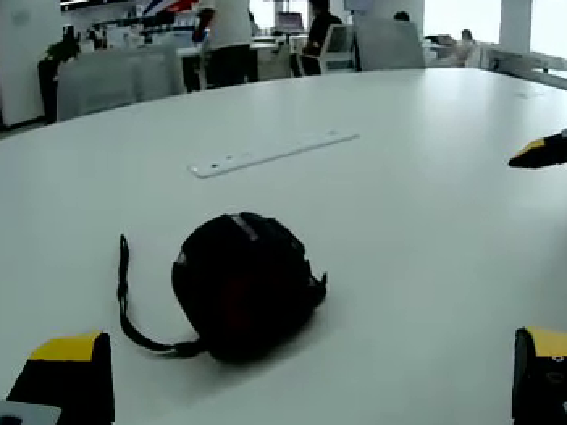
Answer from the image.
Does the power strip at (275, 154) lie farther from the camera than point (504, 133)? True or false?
False.

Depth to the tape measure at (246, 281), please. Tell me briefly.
0.188 m or so.

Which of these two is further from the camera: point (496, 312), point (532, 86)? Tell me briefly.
point (532, 86)

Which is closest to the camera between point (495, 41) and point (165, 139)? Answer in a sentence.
Point (165, 139) is closest.

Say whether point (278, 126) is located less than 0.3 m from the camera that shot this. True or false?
False.

